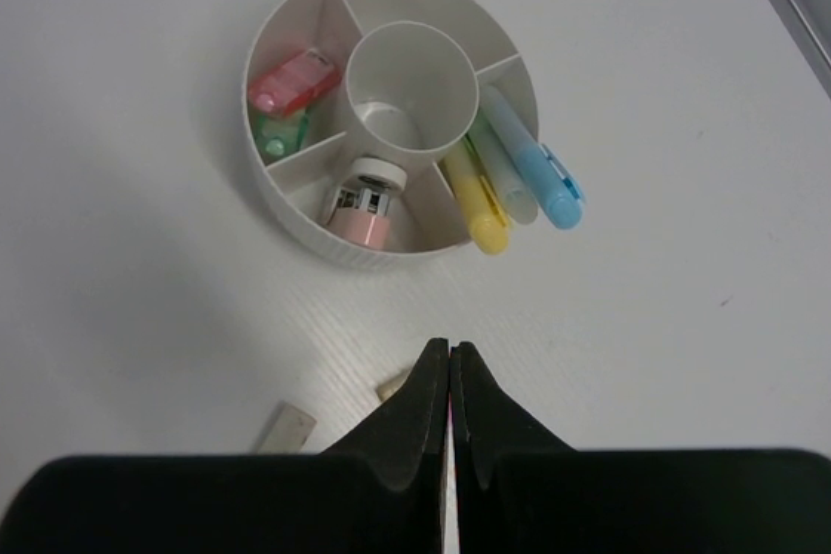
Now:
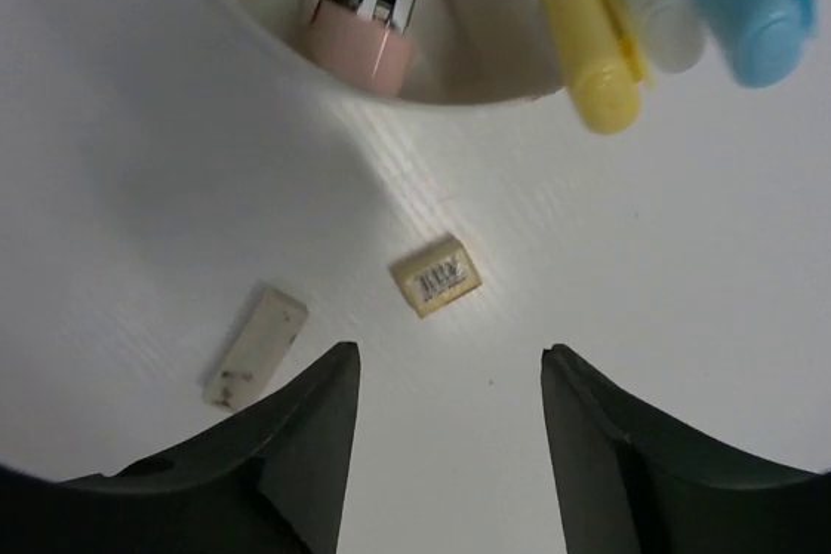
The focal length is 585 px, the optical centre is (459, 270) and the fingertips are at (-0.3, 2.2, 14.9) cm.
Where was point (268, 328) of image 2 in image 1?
[288, 430]
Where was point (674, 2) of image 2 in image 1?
[519, 190]
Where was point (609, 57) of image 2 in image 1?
[486, 214]
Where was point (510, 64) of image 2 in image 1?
[442, 231]
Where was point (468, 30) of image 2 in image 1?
[418, 219]
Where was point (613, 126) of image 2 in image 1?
[495, 249]
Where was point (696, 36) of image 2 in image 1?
[532, 206]
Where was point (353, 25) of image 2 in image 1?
[355, 215]
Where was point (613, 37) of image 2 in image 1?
[489, 206]
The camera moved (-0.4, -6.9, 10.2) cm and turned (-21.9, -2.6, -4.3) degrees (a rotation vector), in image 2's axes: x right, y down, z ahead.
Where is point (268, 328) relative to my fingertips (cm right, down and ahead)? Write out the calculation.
Match in image 1: (288, 430)
Lens distortion: small
Without the rotation = (288, 430) rotated by (21.9, 2.6, 4.3) degrees = (318, 190)
Disparity in y = 190 - 328 = -138 px
Pixels from centre = 190 - 270 = -80 px
Depth = (focal length * move down - pixels from centre * move ahead) / disparity = (585 * (-6.9) - (-80) * 10.2) / (-138) = (-4036.5 - (-816)) / (-138) = -3220.5 / (-138) = 23.3 cm
Right of the camera = (x - centre x) * depth / focal length = (268 - 459) * 23.3 / 585 = -7.6 cm
Down from the camera = (y - centre y) * depth / focal length = (328 - 270) * 23.3 / 585 = 2.3 cm
From the fingertips = (right, down, depth) - fingertips = (-7.6, 2.3, 23.3) - (-0.3, 2.2, 14.9) = (-7.3, 0.1, 8.4) cm
Between the fingers? no
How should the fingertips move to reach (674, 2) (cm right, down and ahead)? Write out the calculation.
Match in image 1: (519, 190)
Lens distortion: small
Without the rotation = (519, 190) rotated by (21.9, 2.6, 4.3) degrees = (573, -58)
Disparity in x = 573 - 674 = -101 px
Pixels from centre = 573 - 459 = 114 px
Depth = (focal length * move right - pixels from centre * move ahead) / disparity = (585 * (-0.4) - 114 * 10.2) / (-101) = (-234 - 1162.8) / (-101) = -1396.8 / (-101) = 13.8 cm
Right of the camera = (x - centre x) * depth / focal length = (674 - 459) * 13.8 / 585 = 5.1 cm
Down from the camera = (y - centre y) * depth / focal length = (2 - 270) * 13.8 / 585 = -6.3 cm
From the fingertips = (right, down, depth) - fingertips = (5.1, -6.3, 13.8) - (-0.3, 2.2, 14.9) = (5.4, -8.5, -1.1) cm
Between the fingers? no
